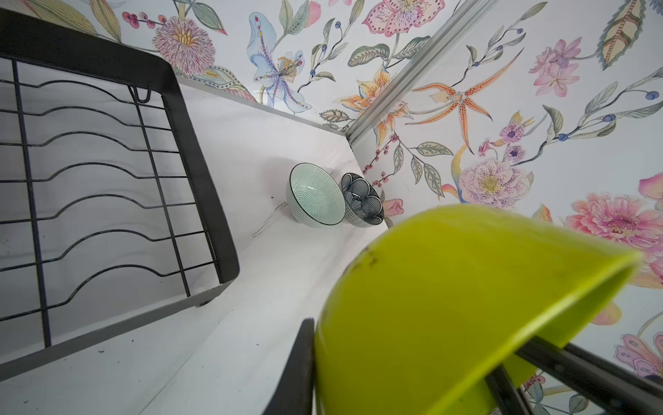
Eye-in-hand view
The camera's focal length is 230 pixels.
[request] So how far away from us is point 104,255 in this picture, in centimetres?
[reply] Estimated at 21.2 cm.
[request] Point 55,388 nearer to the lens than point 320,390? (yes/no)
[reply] No.
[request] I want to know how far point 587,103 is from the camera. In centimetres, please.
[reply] Approximately 40.2 cm.
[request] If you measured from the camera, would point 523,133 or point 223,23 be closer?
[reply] The nearer one is point 223,23.
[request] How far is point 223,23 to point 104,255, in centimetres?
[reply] The distance is about 37.8 cm.
